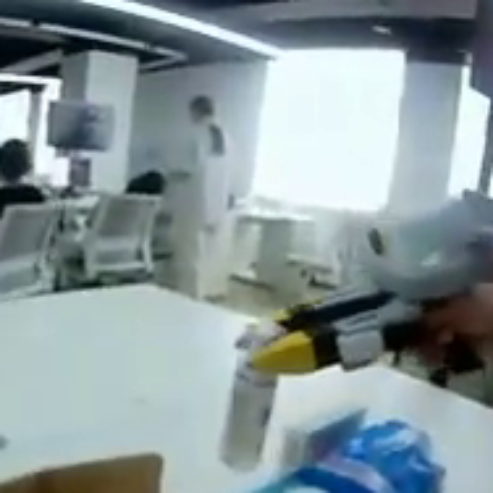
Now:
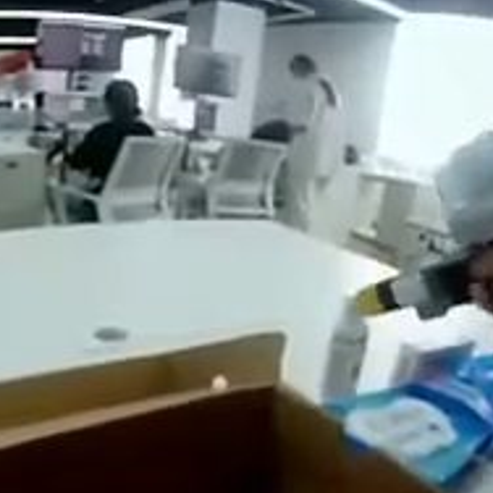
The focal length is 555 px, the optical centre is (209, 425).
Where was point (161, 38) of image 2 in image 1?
[35, 92]
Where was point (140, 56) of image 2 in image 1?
[14, 113]
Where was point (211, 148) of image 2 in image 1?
[86, 204]
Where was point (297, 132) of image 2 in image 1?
[176, 181]
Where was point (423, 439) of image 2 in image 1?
out of view
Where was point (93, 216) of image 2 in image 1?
out of view
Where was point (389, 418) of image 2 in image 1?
out of view
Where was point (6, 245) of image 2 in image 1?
out of view
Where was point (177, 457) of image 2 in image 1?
out of view
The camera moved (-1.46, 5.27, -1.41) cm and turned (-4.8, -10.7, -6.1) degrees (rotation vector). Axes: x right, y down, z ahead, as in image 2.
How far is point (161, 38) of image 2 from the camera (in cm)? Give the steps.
Match in image 1: (35, 92)
Lens distortion: too large to triangulate
Depth ≈ 539.0 cm
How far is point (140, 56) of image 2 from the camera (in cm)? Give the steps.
Match in image 1: (14, 113)
Lens distortion: too large to triangulate
Depth ≈ 543.0 cm
